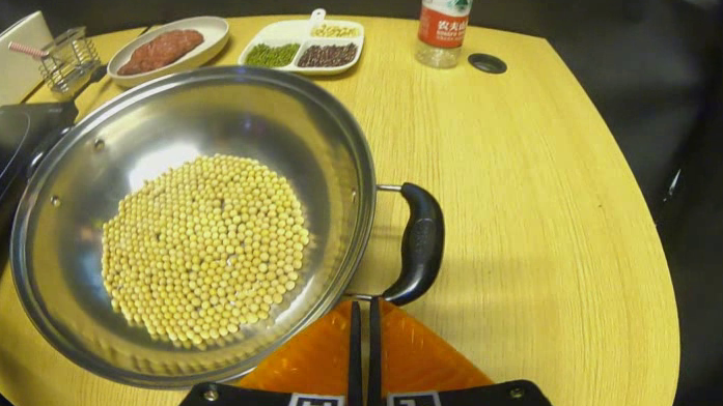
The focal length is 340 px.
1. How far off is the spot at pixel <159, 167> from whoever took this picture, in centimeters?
24.9 centimeters
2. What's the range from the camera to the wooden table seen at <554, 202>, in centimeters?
25.1 centimeters
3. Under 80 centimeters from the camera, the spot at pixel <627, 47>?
yes
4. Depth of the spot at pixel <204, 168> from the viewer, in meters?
0.251 meters
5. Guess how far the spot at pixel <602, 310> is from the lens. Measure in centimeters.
18.9 centimeters
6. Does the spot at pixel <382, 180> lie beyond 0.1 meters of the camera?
yes
